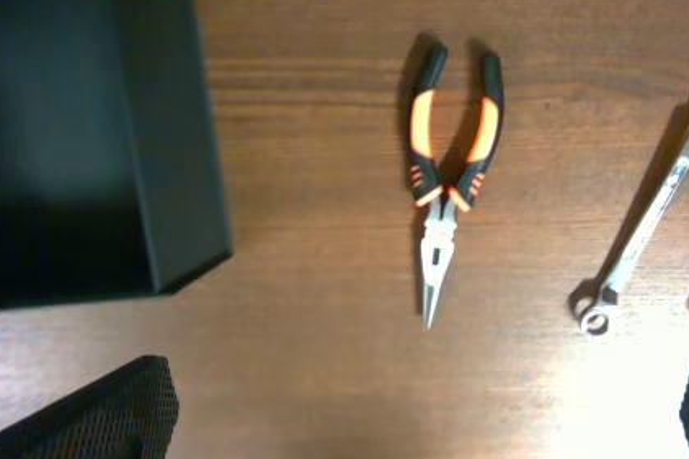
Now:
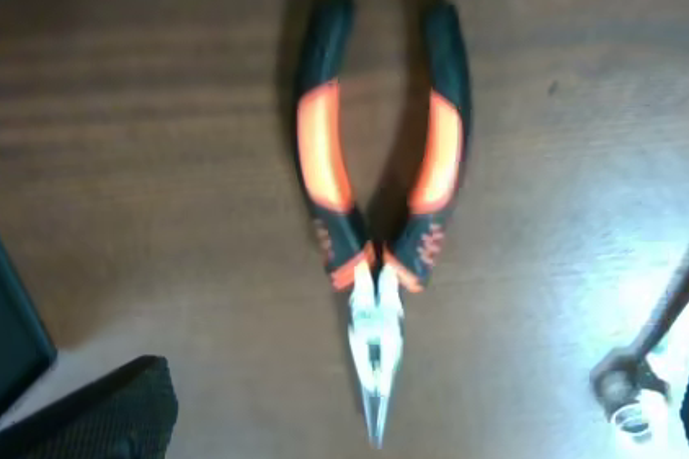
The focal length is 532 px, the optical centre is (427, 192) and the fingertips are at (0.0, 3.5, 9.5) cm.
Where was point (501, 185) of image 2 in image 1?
[516, 161]
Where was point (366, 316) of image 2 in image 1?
[433, 228]
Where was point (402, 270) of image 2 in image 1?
[459, 198]
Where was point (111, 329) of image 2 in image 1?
[272, 237]
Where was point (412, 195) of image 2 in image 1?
[469, 152]
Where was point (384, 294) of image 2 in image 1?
[446, 216]
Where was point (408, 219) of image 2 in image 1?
[466, 167]
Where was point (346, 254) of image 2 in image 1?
[429, 185]
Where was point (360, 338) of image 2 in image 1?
[428, 244]
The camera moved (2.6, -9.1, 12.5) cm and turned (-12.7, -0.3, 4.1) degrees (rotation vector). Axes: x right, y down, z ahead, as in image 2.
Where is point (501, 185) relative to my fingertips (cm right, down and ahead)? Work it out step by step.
In image 1: (516, 161)
Lens distortion: small
Corrected for the turn = (516, 161) rotated by (12.7, 0.3, -4.1) degrees = (516, 32)
Shift in y = 32 - 185 = -153 px
Pixels from centre = 32 - 192 = -160 px
Depth = (focal length * move down - pixels from centre * move ahead) / shift = (532 * (-9.1) - (-160) * 12.5) / (-153) = (-4841.2 - (-2000)) / (-153) = -2841.2 / (-153) = 18.6 cm
Right of the camera = (x - centre x) * depth / focal length = (501 - 427) * 18.6 / 532 = 2.6 cm
Down from the camera = (y - centre y) * depth / focal length = (185 - 192) * 18.6 / 532 = -0.2 cm
Offset = (right, down, depth) - fingertips = (2.6, -0.2, 18.6) - (0.0, 3.5, 9.5) = (2.6, -3.7, 9.1) cm
If I closed now, would that point be between the fingertips? no
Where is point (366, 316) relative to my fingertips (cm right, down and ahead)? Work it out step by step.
In image 1: (433, 228)
Lens distortion: small
Corrected for the turn = (433, 228) rotated by (12.7, 0.3, -4.1) degrees = (434, 109)
Shift in y = 109 - 316 = -207 px
Pixels from centre = 109 - 192 = -83 px
Depth = (focal length * move down - pixels from centre * move ahead) / shift = (532 * (-9.1) - (-83) * 12.5) / (-207) = (-4841.2 - (-1037.5)) / (-207) = -3803.7 / (-207) = 18.4 cm
Right of the camera = (x - centre x) * depth / focal length = (366 - 427) * 18.4 / 532 = -2.1 cm
Down from the camera = (y - centre y) * depth / focal length = (316 - 192) * 18.4 / 532 = 4.3 cm
Offset = (right, down, depth) - fingertips = (-2.1, 4.3, 18.4) - (0.0, 3.5, 9.5) = (-2.1, 0.8, 8.9) cm
If I closed now, would that point be between the fingertips? no
